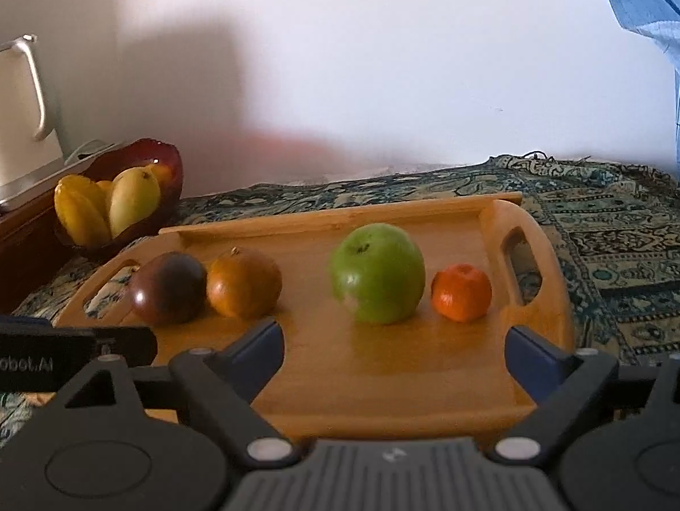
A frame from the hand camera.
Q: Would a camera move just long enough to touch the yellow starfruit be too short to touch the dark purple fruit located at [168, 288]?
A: No
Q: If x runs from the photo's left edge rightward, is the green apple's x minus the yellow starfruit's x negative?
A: No
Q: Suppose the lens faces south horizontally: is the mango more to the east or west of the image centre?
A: East
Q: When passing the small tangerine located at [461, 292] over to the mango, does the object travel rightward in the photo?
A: No
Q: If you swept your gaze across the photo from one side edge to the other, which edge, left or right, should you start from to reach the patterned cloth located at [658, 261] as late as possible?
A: Left
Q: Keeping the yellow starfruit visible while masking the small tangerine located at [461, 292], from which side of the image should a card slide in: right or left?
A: Right
